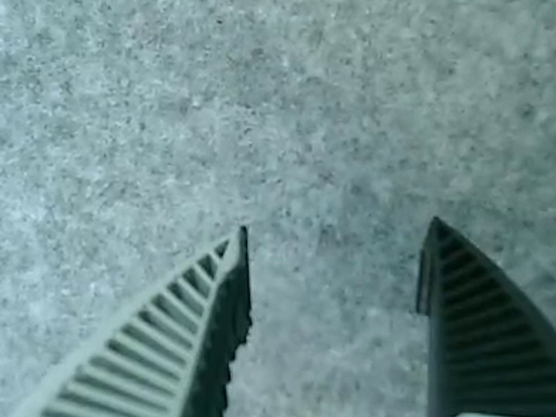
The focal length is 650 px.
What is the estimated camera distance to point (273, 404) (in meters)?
0.147

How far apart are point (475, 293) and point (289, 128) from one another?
54 millimetres

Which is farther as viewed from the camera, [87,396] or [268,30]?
[268,30]

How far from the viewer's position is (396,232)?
13.8cm

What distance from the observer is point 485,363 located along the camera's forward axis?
0.090 meters

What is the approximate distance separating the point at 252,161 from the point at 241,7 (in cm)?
3.4

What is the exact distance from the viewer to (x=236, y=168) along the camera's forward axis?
14.1 centimetres

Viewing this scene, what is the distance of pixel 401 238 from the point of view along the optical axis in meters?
0.138

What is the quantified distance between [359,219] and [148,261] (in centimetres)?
4.8

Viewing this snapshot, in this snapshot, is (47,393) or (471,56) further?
(471,56)

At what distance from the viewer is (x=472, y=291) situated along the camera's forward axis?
10.5cm

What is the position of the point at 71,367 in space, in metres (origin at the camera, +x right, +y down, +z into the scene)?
(-0.028, 0.021, 0.090)

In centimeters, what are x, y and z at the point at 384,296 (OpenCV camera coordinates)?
(2.3, 1.9, 14.1)

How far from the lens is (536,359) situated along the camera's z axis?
89 millimetres

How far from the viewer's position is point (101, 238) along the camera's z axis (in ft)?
0.494

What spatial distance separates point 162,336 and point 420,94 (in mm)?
73

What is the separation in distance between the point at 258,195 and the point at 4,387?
3.01 inches

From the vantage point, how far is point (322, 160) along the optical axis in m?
0.138

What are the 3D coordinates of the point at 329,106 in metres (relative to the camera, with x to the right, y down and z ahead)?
(0.011, -0.022, 0.137)
